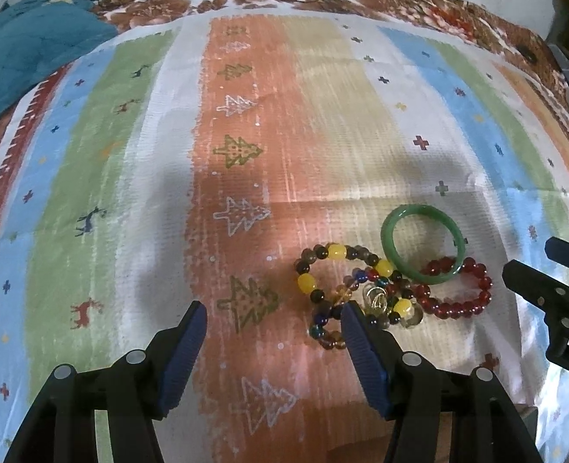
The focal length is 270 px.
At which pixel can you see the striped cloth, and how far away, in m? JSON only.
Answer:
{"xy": [129, 170], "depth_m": 0.218}

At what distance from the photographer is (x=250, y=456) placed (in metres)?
0.127

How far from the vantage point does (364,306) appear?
181 mm

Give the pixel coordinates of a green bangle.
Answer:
(434,278)

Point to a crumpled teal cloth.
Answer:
(34, 54)

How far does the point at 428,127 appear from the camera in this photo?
0.863ft

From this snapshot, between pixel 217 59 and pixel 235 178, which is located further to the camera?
pixel 217 59

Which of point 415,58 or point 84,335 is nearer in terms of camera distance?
point 84,335

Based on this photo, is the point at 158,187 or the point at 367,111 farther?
the point at 367,111

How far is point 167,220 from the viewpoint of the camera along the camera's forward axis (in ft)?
0.648

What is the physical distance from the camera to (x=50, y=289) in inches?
6.57

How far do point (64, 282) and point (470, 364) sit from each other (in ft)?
1.157

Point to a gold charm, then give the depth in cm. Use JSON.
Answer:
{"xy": [377, 299], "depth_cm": 18.4}

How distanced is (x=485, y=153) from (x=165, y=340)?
0.370 meters

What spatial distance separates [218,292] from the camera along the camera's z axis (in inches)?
6.97

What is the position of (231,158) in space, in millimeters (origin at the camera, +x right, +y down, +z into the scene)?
(-47, -65, 227)

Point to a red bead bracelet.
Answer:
(465, 307)

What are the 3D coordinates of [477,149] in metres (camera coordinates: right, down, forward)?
(0.239, -0.103, 0.257)

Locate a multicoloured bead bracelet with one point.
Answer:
[329, 338]

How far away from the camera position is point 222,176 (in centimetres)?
21.8

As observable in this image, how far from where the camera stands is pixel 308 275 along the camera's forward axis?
0.604 ft

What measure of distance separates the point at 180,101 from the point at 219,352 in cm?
25.9
